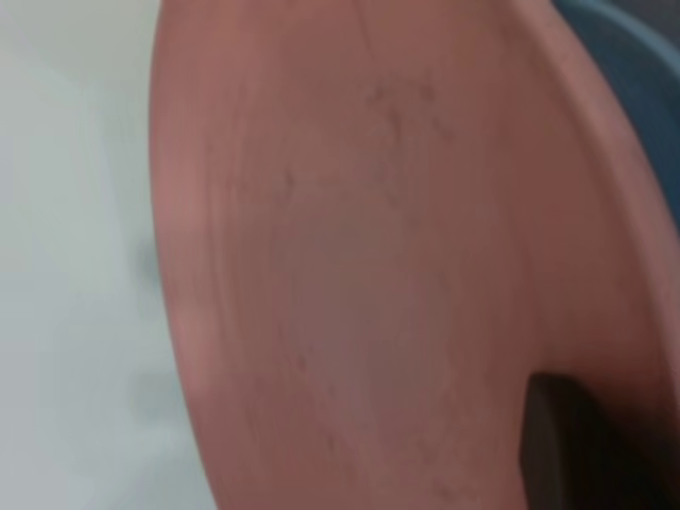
**Question:** please estimate depth for pixel (568, 476)
Use centimetres. Leave out the unit.
**Answer:** 9.0

**Question:** please estimate depth for pixel (119, 240)
Use centimetres. Leave out the unit.
**Answer:** 32.0

**Question:** please estimate depth for pixel (83, 214)
Use centimetres. Leave out the unit.
**Answer:** 31.5

**Question:** please estimate depth for pixel (34, 253)
Use centimetres. Leave out the unit.
**Answer:** 30.9

**Question:** please estimate depth for pixel (35, 239)
Use centimetres. Leave out the unit.
**Answer:** 30.9

**Question:** please estimate depth for pixel (51, 272)
Use centimetres. Leave out the unit.
**Answer:** 31.1

**Question:** Length of the straight line joining pixel (44, 376) and pixel (119, 240), in centimetres? Leave out the unit.
**Answer:** 7.4

